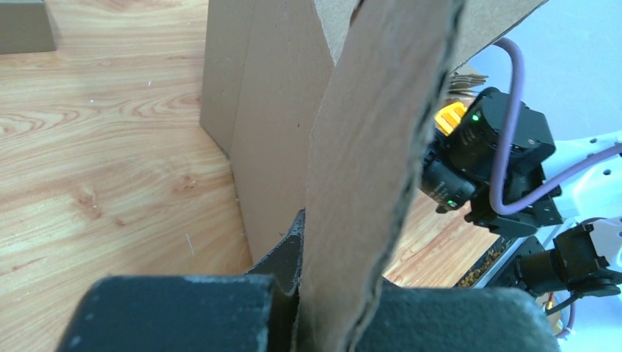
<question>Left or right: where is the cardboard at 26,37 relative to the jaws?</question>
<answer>left</answer>
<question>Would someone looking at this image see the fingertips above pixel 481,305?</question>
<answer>yes</answer>
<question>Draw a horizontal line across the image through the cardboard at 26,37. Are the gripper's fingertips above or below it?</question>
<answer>below</answer>
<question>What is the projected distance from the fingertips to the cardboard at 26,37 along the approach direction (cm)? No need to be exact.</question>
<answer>22</answer>
